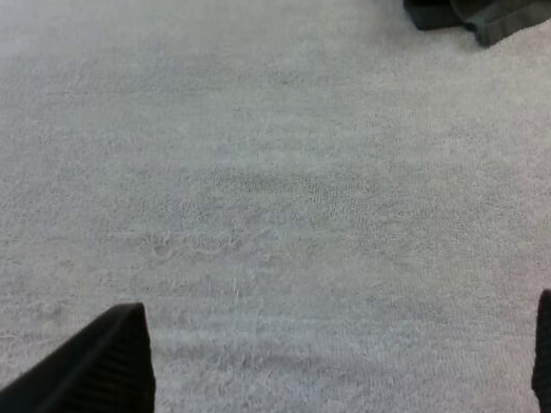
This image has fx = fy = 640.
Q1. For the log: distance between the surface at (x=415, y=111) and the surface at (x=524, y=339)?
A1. roughly 21.0 cm

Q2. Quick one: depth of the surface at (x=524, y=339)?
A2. roughly 34.7 cm

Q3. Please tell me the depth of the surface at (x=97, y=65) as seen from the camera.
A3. roughly 61.6 cm

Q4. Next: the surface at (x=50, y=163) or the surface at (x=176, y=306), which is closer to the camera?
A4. the surface at (x=176, y=306)

